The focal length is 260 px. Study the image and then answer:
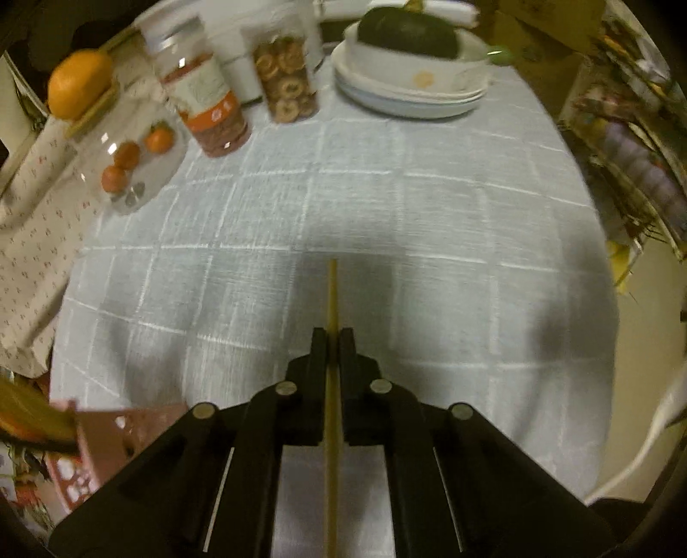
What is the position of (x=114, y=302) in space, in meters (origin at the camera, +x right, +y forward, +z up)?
(-0.218, 0.198, -0.032)

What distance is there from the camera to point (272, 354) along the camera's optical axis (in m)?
0.163

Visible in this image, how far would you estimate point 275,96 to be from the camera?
0.220m

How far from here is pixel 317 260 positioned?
0.183 metres

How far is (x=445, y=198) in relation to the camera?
0.615ft

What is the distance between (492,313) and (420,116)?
193mm

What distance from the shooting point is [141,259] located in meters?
0.211

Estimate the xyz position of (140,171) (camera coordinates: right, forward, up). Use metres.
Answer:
(-0.235, 0.245, 0.121)

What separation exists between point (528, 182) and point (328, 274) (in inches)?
7.87

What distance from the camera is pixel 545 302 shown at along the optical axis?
0.146 m

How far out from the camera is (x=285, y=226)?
7.75 inches

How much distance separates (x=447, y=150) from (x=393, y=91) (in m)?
0.072

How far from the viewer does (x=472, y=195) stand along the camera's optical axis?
0.186m

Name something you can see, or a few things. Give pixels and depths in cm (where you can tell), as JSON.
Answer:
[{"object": "pink basket", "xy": [98, 446]}, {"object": "thin wooden chopstick", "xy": [332, 296]}, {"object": "grey checked tablecloth", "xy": [430, 215], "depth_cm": 18.4}]

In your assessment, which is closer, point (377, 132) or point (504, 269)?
point (504, 269)

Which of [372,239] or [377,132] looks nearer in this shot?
[372,239]

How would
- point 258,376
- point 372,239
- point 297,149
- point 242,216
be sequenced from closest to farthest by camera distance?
point 258,376 → point 372,239 → point 242,216 → point 297,149
